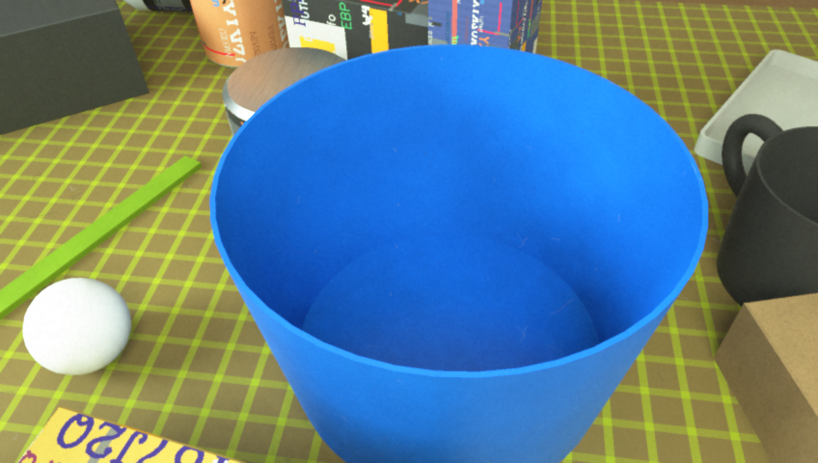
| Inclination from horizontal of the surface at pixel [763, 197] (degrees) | 90 |
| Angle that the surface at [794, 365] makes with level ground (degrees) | 1 |
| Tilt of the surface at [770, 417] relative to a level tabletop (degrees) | 90 |
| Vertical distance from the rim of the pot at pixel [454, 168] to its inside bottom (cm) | 11 |
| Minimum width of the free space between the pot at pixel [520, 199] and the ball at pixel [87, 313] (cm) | 7 |
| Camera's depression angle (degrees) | 46 |
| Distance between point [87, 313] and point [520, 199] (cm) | 20 |
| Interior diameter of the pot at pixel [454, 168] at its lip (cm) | 16 |
